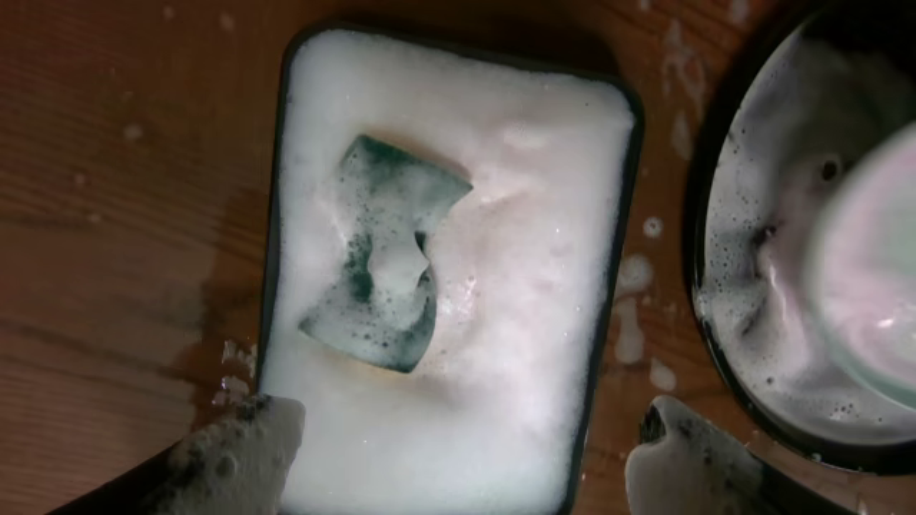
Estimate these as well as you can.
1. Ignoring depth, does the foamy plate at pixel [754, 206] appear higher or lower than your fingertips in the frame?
In the frame, the foamy plate at pixel [754, 206] appears higher than the fingertips.
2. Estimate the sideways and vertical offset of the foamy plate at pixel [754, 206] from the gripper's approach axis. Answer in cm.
It's 19.2 cm right and 3.1 cm down.
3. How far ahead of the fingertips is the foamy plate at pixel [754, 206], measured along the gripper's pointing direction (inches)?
About 8.6 in along the axis.
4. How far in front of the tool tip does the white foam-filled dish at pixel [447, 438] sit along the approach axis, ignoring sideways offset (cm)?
That'd be 12.3 cm.
